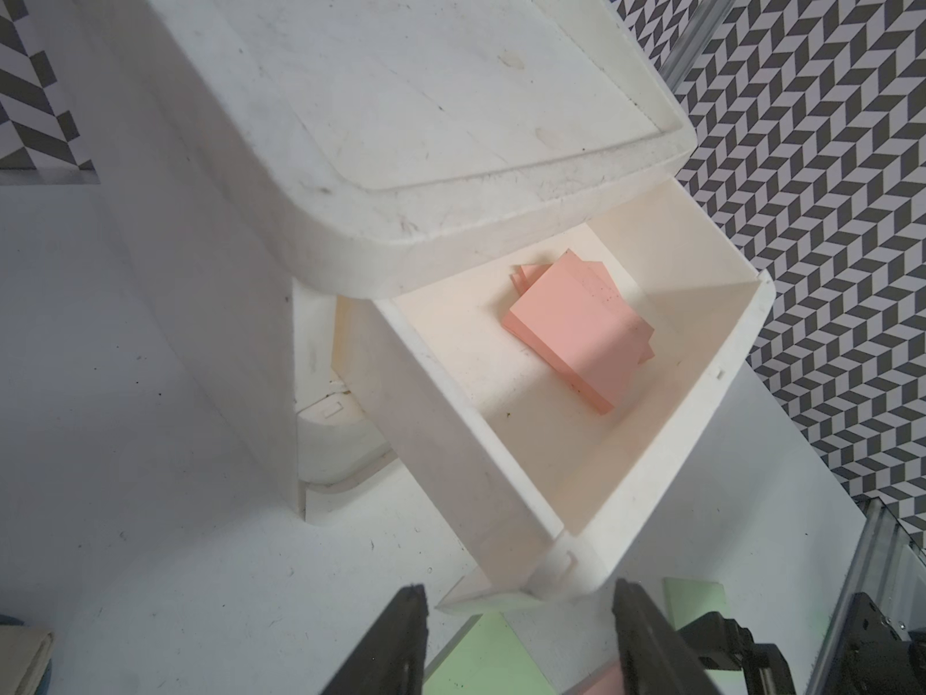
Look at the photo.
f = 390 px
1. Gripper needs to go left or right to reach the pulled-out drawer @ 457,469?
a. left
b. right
a. left
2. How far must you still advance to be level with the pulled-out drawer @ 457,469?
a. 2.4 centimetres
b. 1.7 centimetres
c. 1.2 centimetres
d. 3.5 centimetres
d. 3.5 centimetres
